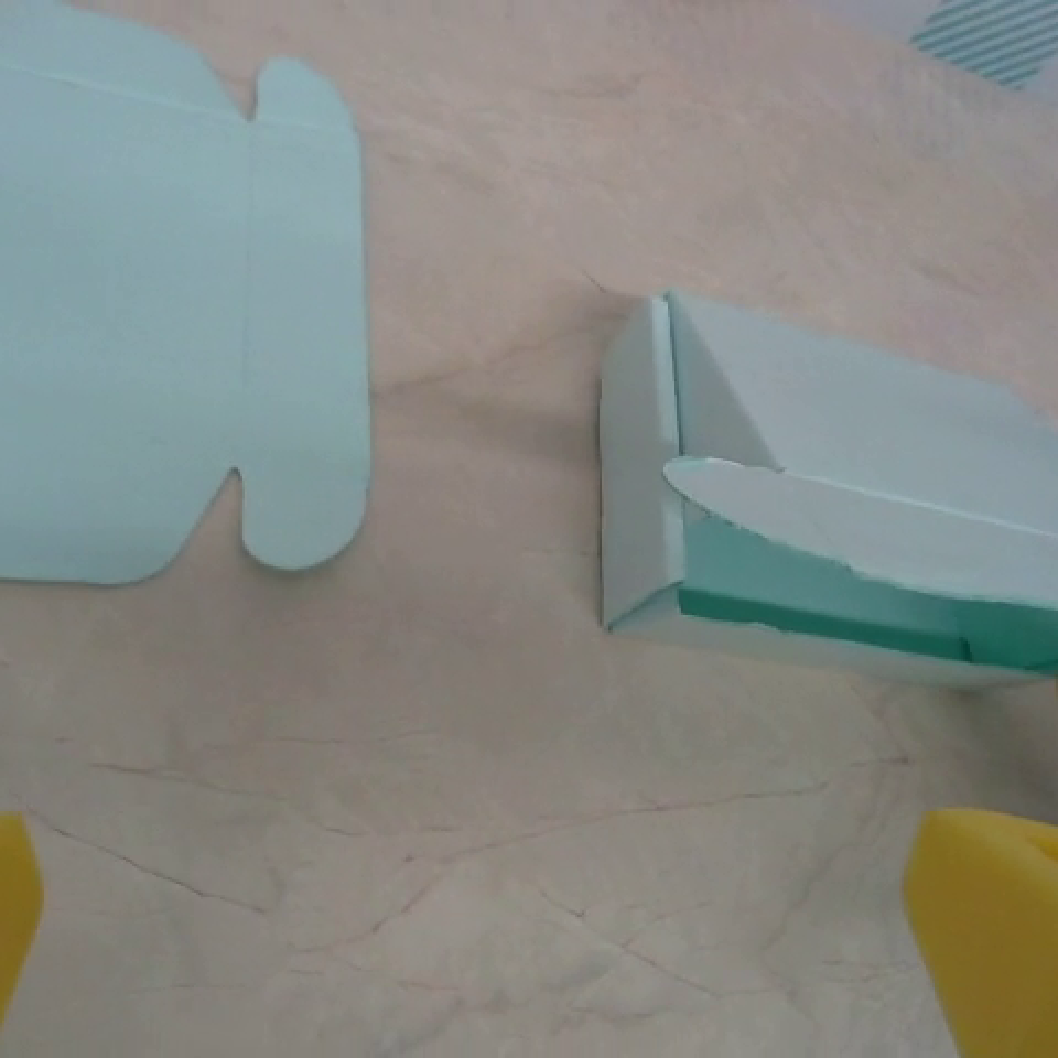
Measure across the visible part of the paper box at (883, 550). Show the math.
Actual size ≈ 10.5 cm
Edges: (864, 668), (914, 361)
Size in pixels = √((914 − 864)² + (668 − 361)²) = 311 px
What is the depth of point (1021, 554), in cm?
21.3
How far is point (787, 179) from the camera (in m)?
0.403
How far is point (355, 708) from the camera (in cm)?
23.5
